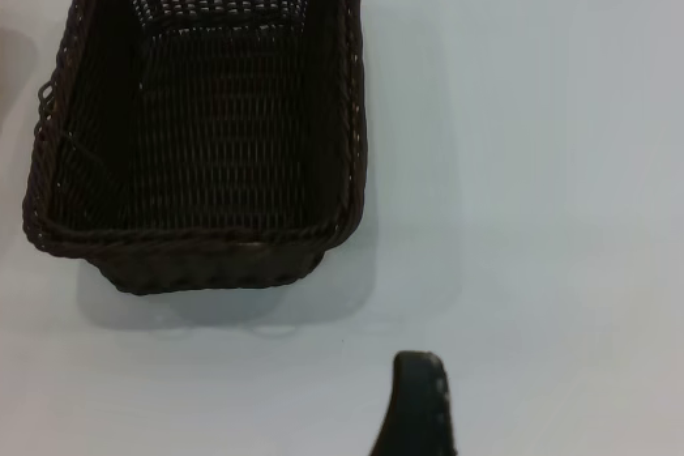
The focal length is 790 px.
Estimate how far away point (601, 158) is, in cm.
58.5
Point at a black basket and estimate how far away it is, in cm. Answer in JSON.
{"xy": [205, 106], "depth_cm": 61.1}
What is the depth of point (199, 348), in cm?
50.5
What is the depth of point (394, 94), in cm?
62.2
